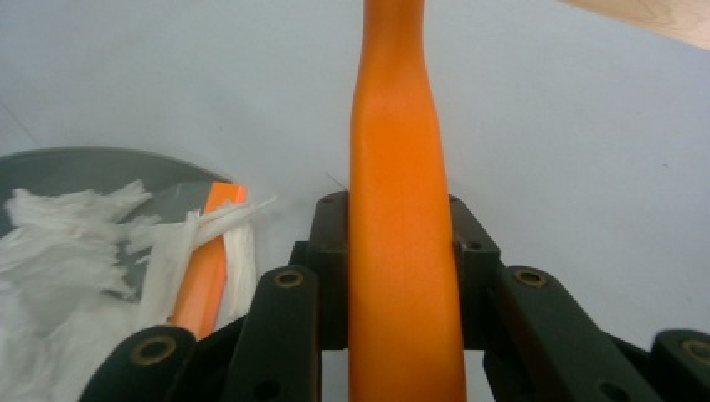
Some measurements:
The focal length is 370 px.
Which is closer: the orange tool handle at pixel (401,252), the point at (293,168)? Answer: It's the orange tool handle at pixel (401,252).
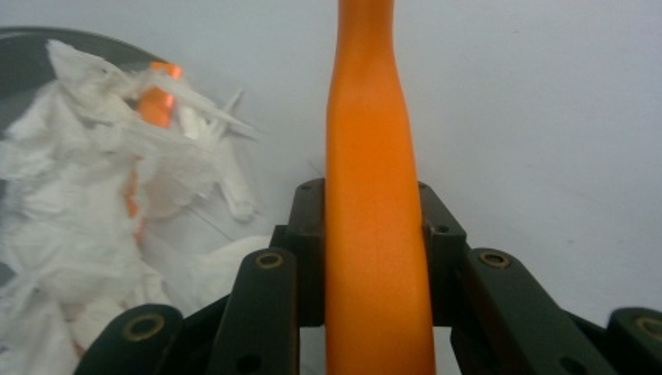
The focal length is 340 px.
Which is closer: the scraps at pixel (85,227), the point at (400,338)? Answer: It's the point at (400,338).
